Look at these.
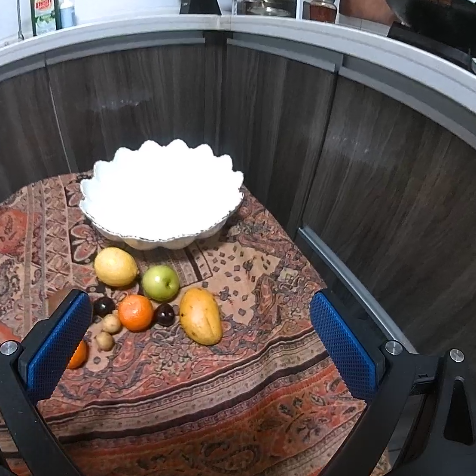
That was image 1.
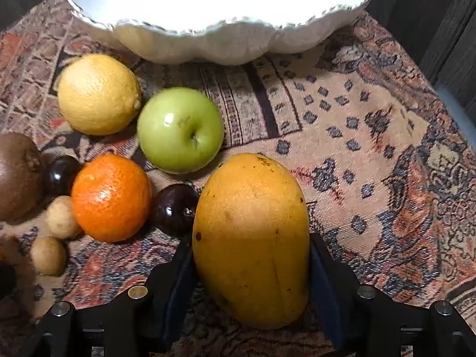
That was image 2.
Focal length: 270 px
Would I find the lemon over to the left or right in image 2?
left
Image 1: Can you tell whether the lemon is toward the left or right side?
left
